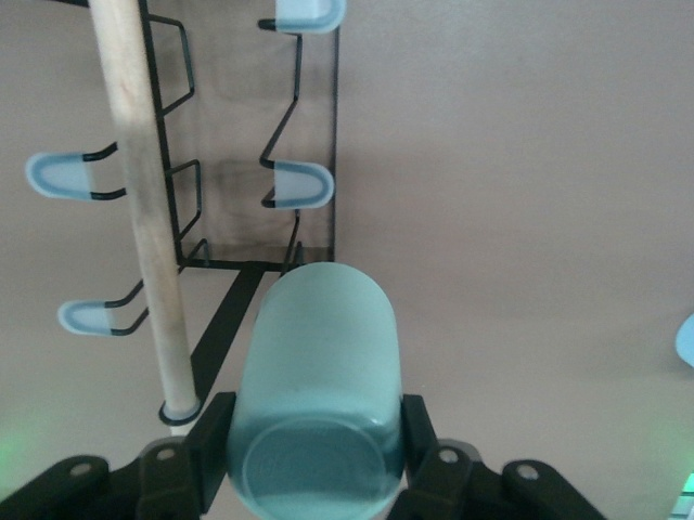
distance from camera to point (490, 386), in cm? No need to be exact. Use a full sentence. Seen from the camera, point (490, 386) lies at a depth of 41 cm.
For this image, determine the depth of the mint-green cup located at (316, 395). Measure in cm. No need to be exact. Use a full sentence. The distance between the camera and the mint-green cup located at (316, 395) comes out to 12 cm.
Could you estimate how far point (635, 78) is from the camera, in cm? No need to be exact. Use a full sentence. Seen from the camera, point (635, 78) lies at a depth of 29 cm.
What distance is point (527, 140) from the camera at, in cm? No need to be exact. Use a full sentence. The z-distance from the camera to point (527, 140) is 31 cm.
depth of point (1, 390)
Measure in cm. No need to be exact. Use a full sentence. Measured from the camera, point (1, 390) is 43 cm away.
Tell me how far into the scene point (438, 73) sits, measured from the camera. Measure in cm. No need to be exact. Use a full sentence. Point (438, 73) lies at roughly 29 cm from the camera.
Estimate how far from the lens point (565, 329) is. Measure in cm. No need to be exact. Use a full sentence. The estimated depth of point (565, 329) from the camera is 38 cm.
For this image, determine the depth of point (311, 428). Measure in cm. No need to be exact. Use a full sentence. The depth of point (311, 428) is 12 cm.
